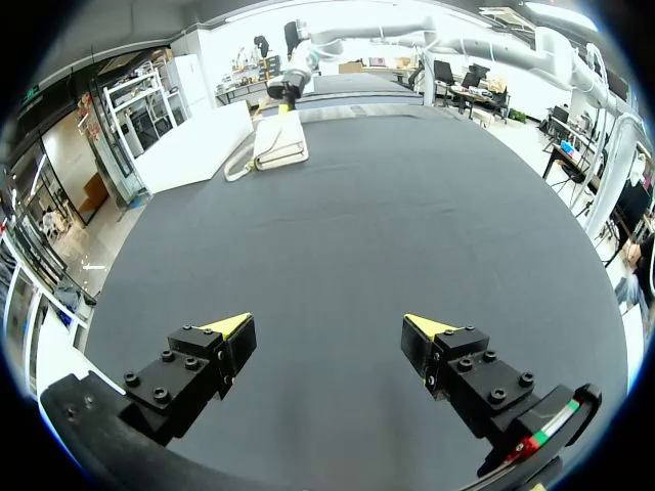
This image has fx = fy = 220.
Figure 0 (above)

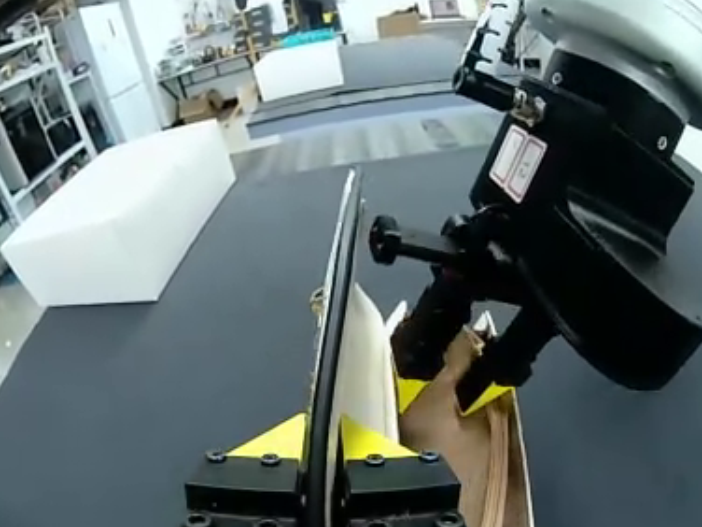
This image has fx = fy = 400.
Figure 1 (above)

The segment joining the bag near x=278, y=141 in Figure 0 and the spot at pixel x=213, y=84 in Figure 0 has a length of 5.135 metres.
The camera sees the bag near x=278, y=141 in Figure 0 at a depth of 0.493 metres.
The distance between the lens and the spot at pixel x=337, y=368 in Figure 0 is 0.216 metres.
